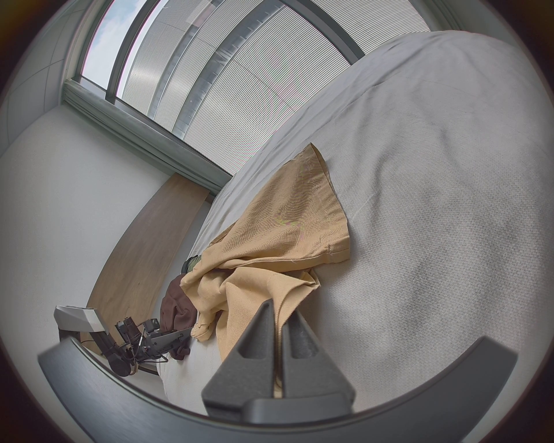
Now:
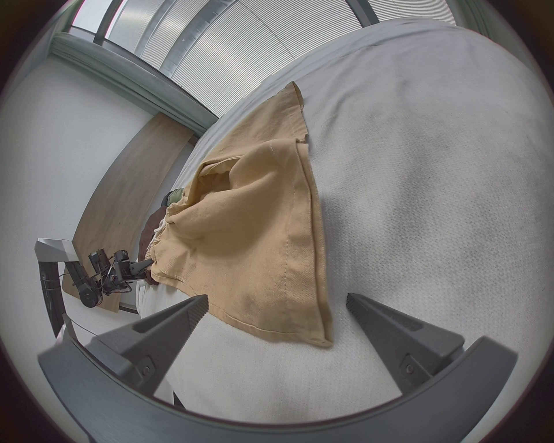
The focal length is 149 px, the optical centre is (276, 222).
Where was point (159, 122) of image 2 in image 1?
[176, 182]
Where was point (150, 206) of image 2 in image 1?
[170, 267]
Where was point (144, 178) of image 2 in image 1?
[163, 238]
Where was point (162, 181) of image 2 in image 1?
[181, 241]
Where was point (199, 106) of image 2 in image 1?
[212, 166]
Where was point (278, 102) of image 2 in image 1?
[300, 171]
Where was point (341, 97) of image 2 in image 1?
[375, 163]
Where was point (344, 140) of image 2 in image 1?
[401, 232]
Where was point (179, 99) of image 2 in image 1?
[192, 160]
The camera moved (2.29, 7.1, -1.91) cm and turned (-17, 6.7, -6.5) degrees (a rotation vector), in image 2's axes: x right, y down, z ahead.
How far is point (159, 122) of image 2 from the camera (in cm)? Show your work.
Match in image 1: (176, 182)
Lens distortion: too large to triangulate
Depth ~ 91.9 cm
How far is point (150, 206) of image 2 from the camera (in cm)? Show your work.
Match in image 1: (170, 267)
Lens distortion: too large to triangulate
Depth ~ 81.8 cm
